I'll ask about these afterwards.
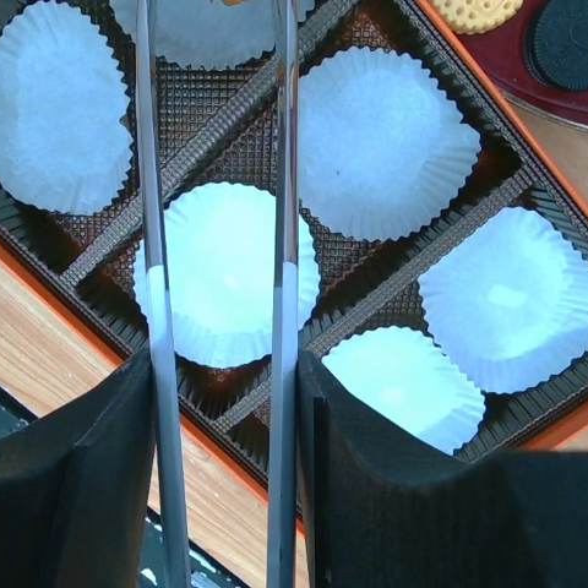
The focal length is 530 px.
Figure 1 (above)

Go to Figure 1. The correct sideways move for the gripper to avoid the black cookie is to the left.
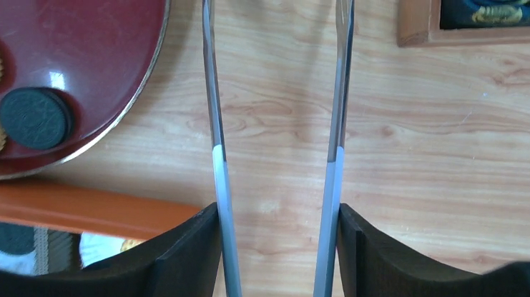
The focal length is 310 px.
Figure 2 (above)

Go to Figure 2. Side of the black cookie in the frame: left.
